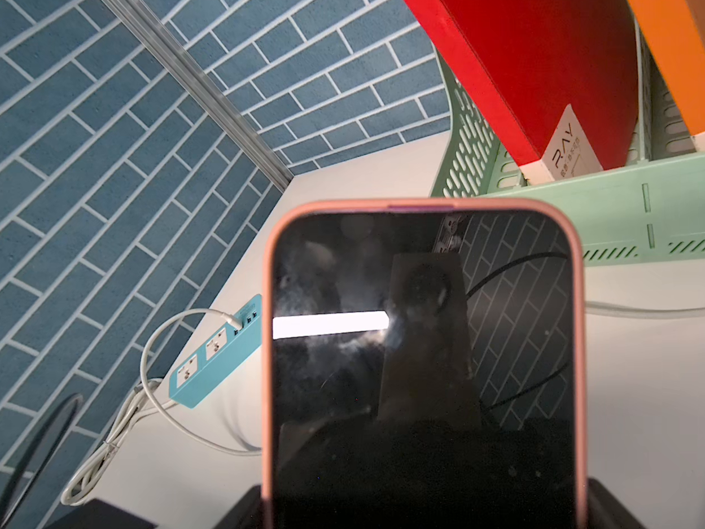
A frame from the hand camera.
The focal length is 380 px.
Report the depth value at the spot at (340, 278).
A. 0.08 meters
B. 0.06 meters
A. 0.08 meters
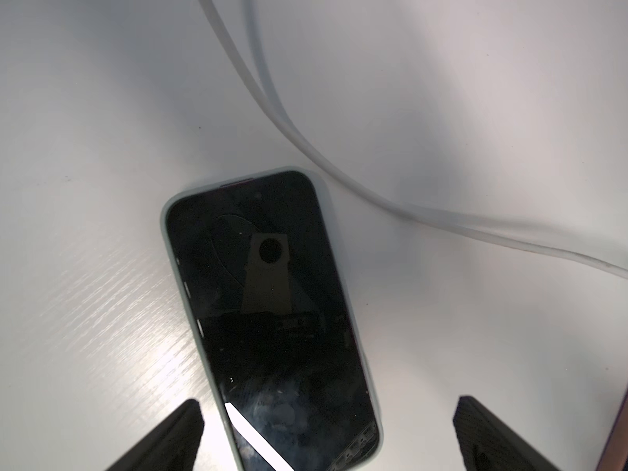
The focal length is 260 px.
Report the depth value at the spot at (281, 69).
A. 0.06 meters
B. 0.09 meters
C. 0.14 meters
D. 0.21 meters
C. 0.14 meters
